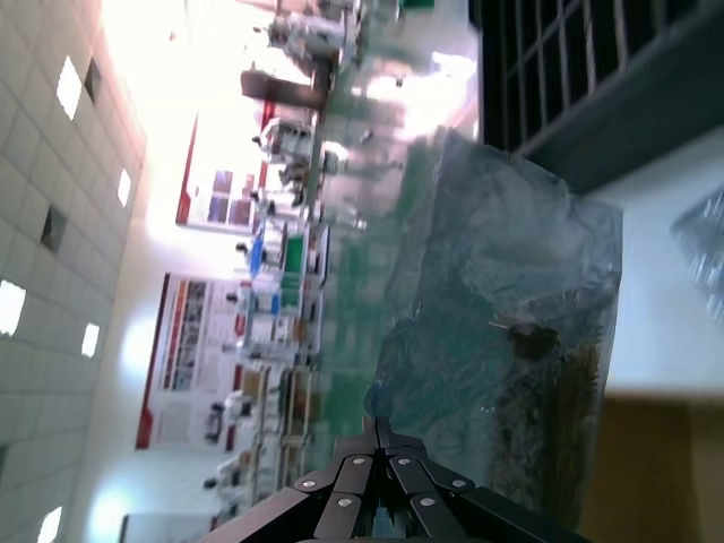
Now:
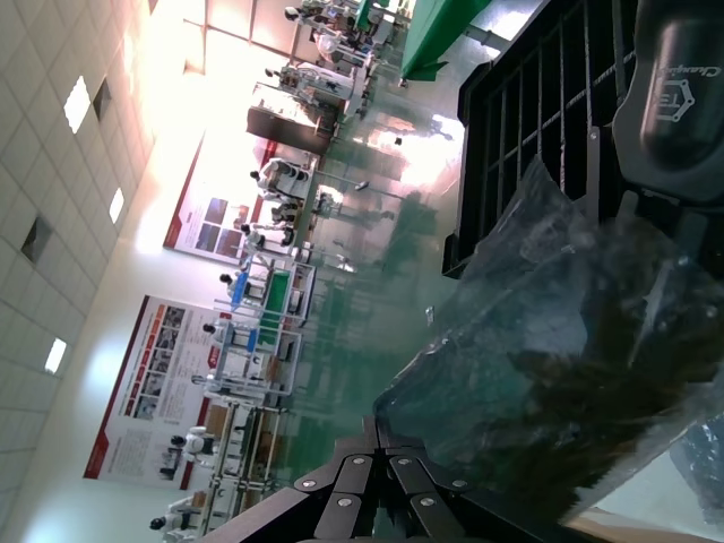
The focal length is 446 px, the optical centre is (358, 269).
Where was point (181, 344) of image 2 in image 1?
[207, 316]
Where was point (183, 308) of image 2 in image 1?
[204, 281]
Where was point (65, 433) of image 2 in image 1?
[111, 411]
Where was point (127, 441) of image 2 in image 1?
[170, 412]
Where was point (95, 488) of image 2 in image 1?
[148, 457]
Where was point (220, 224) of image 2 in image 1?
[228, 194]
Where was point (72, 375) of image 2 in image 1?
[109, 355]
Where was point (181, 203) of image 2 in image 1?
[187, 178]
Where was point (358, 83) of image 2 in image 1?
[349, 29]
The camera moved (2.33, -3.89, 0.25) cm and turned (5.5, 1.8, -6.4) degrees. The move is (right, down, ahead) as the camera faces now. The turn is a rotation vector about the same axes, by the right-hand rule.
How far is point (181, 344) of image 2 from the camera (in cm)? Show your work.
In image 1: (207, 316)
Lens distortion: small
Corrected for the turn = (207, 316) rotated by (-5.5, -1.8, 6.4) degrees = (182, 342)
Disparity in y = 342 - 344 = -2 px, too small to triangulate
Depth ≈ 669.1 cm
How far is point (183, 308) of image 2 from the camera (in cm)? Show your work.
In image 1: (204, 281)
Lens distortion: small
Corrected for the turn = (204, 281) rotated by (-5.5, -1.8, 6.4) degrees = (184, 306)
Disparity in y = 306 - 308 = -2 px, too small to triangulate
Depth ≈ 685.8 cm
